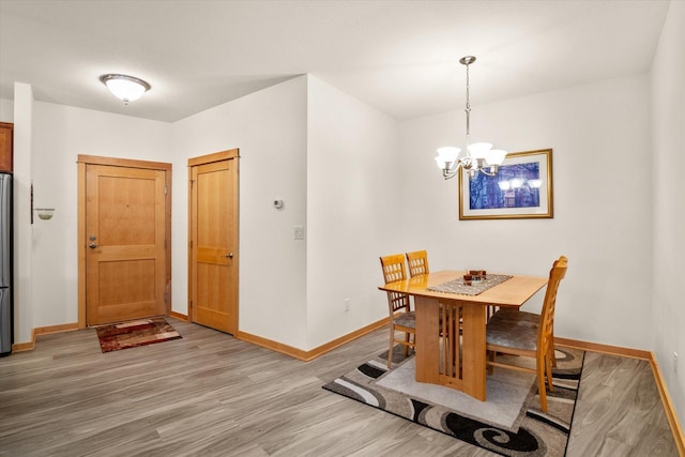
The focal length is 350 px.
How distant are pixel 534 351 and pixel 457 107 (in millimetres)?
2982

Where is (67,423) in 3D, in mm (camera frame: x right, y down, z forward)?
(-1777, 1261, 2293)

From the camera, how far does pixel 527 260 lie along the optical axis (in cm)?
386

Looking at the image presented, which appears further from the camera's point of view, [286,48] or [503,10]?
[286,48]

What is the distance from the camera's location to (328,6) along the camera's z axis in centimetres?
229

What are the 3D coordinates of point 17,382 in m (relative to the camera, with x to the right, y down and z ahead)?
(-2.63, 1.25, 2.86)

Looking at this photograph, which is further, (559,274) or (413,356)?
(413,356)

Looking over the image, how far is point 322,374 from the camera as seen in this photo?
3.04 meters

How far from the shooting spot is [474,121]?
4219 millimetres

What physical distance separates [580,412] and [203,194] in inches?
169

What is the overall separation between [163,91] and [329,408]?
3541mm

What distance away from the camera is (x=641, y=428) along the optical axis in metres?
2.18

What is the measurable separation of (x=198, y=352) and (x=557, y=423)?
3099 mm

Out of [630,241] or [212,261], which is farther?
[212,261]

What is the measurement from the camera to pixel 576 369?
3.04m

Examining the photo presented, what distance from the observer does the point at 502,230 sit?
13.2 ft

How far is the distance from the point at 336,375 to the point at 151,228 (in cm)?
343

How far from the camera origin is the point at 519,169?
3.91 metres

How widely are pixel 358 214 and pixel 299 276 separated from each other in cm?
109

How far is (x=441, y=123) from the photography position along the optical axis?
14.8 feet

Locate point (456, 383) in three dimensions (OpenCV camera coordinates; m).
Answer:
(0.86, 1.17, 2.67)

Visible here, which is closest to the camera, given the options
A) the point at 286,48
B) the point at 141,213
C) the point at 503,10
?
the point at 503,10

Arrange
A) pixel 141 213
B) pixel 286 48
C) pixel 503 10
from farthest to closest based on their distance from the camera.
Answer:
pixel 141 213
pixel 286 48
pixel 503 10
